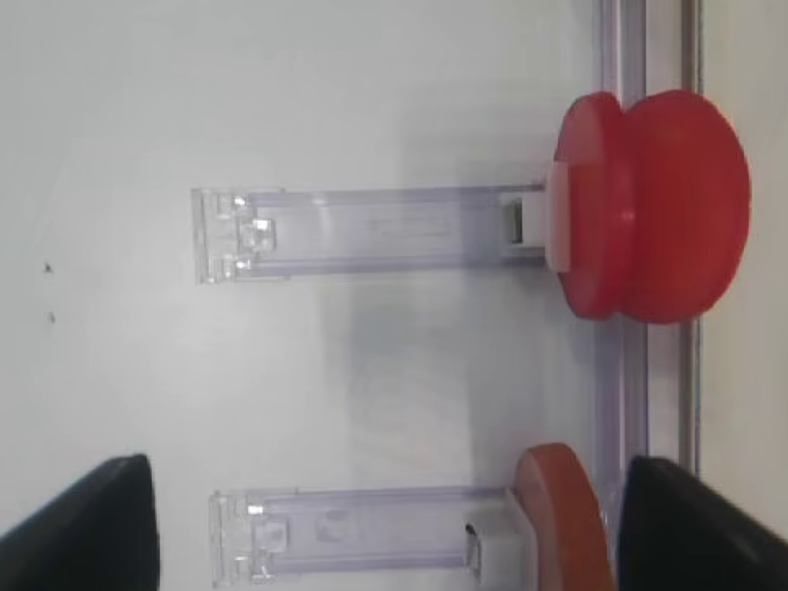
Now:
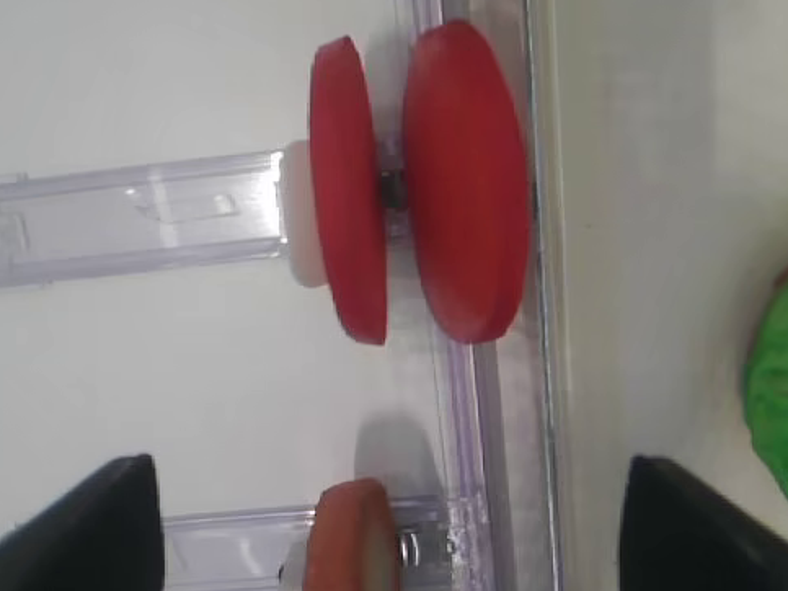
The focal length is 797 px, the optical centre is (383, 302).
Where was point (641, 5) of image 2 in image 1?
[766, 107]
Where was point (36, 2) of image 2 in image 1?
[319, 60]
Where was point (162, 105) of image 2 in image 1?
[403, 145]
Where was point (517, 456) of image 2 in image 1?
[652, 448]
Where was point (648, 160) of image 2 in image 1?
[765, 218]
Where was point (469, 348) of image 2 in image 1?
[620, 355]
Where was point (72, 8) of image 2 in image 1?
[346, 67]
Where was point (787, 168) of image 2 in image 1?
out of view
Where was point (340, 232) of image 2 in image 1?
[622, 216]
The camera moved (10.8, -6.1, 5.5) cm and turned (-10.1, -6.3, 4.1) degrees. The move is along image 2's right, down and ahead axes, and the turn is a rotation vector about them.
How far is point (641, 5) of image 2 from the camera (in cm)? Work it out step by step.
Match in image 1: (766, 107)
Lens distortion: small
Corrected for the turn = (766, 107) rotated by (10.1, 6.3, -4.1) degrees = (889, -104)
Shift in x = 889 − 641 = 248 px
Pixels from centre = 889 − 383 = 506 px
Depth = (focal length × move right − pixels from centre × move ahead) / shift = (797 × 10.8 − 506 × 5.5) / 248 = (8607.6 − 2783) / 248 = 5824.6 / 248 = 23.5 cm
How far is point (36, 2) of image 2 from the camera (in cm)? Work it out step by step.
Match in image 1: (319, 60)
Lens distortion: small
Corrected for the turn = (319, 60) rotated by (10.1, 6.3, -4.1) degrees = (382, -100)
Shift in x = 382 − 36 = 346 px
Pixels from centre = 382 − 383 = -1 px
Depth = (focal length × move right − pixels from centre × move ahead) / shift = (797 × 10.8 − (-1) × 5.5) / 346 = (8607.6 − (-5.5)) / 346 = 8613.1 / 346 = 24.9 cm
